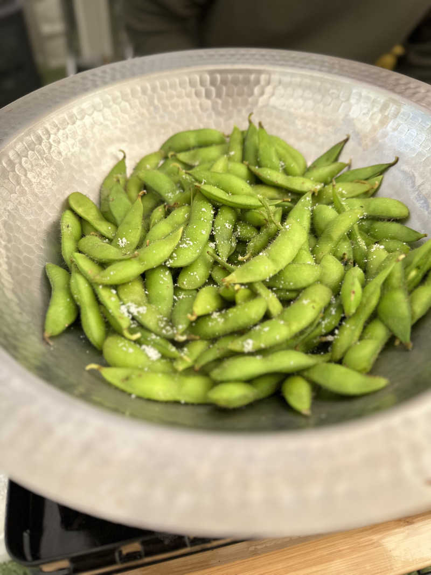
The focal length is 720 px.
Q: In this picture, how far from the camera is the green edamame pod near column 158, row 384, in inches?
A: 13.6 inches
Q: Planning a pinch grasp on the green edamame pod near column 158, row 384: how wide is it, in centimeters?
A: 1.4 centimeters
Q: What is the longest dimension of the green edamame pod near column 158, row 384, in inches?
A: 2.4 inches
